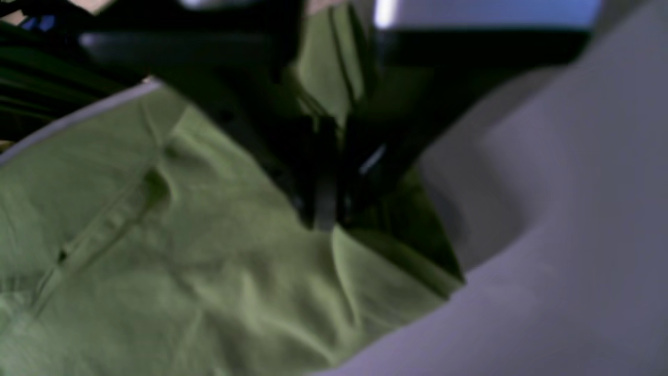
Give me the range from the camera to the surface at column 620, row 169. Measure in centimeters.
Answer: 10.7 cm.
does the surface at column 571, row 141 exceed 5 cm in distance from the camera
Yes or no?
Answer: Yes.
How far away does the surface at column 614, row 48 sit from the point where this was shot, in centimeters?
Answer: 11.1 cm.
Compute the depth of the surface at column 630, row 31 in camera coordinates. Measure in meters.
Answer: 0.109 m.
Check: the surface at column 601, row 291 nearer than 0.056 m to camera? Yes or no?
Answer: No.
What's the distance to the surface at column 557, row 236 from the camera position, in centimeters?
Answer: 11.0 cm.
